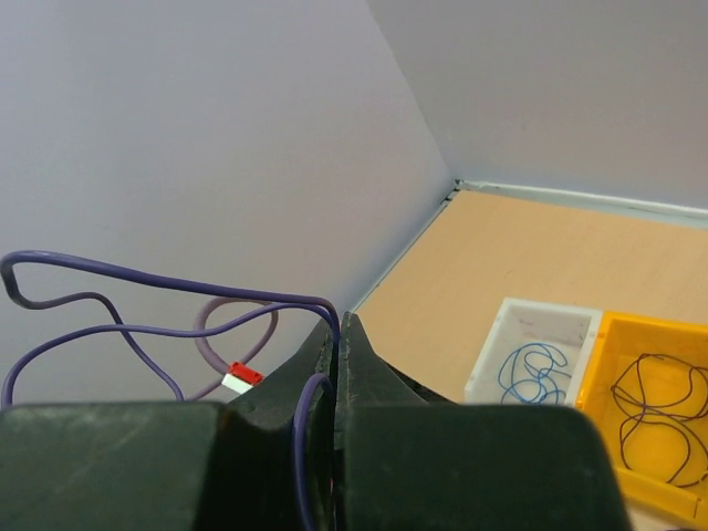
> How far away from the viewer does the point at column 451, row 90 sit (cm)? Number only.
76.1
> Of the point at column 680, row 393 and the point at column 538, row 134, which sits deeper in the scene?
point at column 538, row 134
> For this image, is the camera closer to the point at column 344, row 111 or not, when compared with the point at column 75, row 355? Answer yes or no.
no
> What is the distance between the camera and the point at column 111, row 212 (cm)? Number only.
59.5
